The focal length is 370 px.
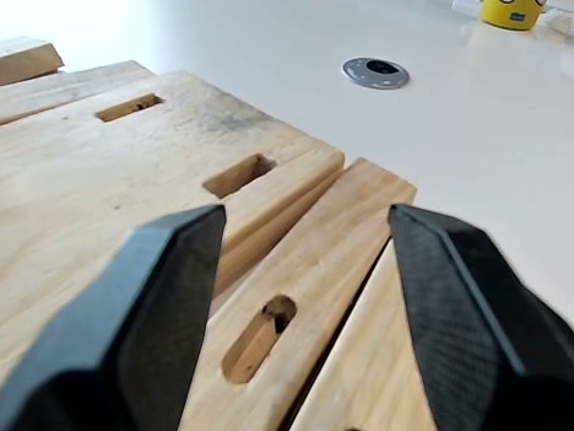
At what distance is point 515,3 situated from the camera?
431 millimetres

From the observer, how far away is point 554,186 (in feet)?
0.719

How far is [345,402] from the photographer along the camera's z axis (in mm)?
106

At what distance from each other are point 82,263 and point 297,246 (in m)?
0.074

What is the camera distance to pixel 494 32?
43.5 cm

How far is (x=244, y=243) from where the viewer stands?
14.8cm

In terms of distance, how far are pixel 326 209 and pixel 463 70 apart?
266mm

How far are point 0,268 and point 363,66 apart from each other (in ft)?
0.966

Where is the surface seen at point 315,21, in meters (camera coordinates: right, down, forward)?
(0.032, -0.218, 0.411)

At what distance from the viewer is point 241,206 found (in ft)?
0.513

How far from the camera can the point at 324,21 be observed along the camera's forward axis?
16.28 inches

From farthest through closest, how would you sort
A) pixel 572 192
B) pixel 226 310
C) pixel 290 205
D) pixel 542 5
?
pixel 542 5 > pixel 572 192 > pixel 290 205 > pixel 226 310

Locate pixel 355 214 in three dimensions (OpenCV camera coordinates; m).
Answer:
(0.030, -0.001, 0.160)

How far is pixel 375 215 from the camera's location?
0.161 metres

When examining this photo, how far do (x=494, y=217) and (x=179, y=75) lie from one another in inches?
7.96

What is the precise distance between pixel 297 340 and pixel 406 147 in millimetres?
164

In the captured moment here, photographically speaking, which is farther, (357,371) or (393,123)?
(393,123)

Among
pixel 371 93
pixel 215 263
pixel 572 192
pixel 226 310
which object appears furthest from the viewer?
pixel 371 93

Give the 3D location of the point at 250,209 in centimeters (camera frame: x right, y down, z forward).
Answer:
(-1.5, -0.3, 15.5)

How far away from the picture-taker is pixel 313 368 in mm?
115

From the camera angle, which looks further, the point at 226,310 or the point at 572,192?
the point at 572,192

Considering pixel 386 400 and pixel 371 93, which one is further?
pixel 371 93

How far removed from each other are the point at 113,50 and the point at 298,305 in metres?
0.296
